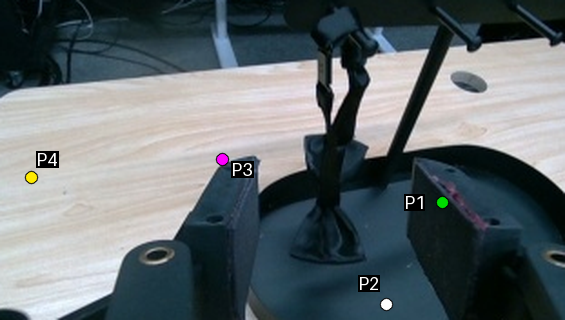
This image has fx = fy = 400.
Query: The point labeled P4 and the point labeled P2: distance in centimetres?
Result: 31.2 centimeters
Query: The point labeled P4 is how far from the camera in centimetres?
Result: 34.6 centimeters
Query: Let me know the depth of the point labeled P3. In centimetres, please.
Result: 38.1 centimeters
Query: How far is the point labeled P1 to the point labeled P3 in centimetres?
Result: 31.1 centimeters
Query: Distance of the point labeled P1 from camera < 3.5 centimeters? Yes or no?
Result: No
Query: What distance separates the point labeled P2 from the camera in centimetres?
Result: 29.0 centimeters
